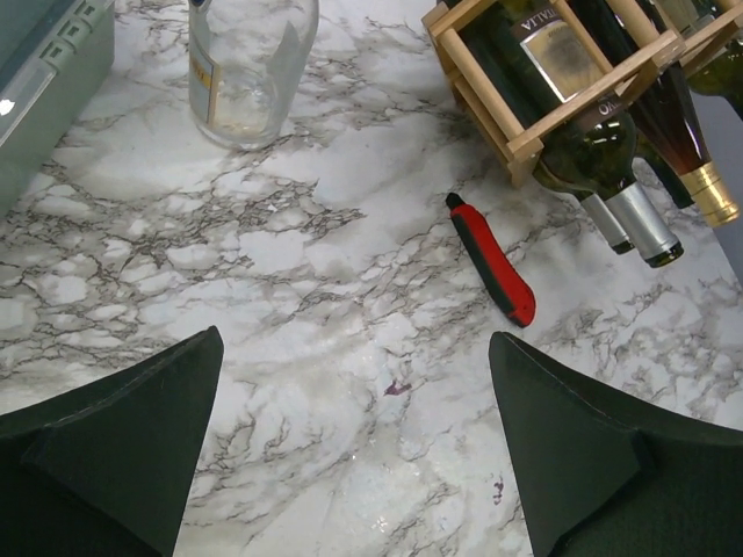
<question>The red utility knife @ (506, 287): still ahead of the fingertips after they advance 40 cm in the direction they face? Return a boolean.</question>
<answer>False</answer>
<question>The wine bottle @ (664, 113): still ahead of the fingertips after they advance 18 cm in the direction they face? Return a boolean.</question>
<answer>True</answer>
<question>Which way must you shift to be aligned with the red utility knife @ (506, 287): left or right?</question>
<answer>Right for the red utility knife @ (506, 287).</answer>
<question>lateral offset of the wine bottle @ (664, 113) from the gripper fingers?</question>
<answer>It comes to 28.8 cm right.</answer>
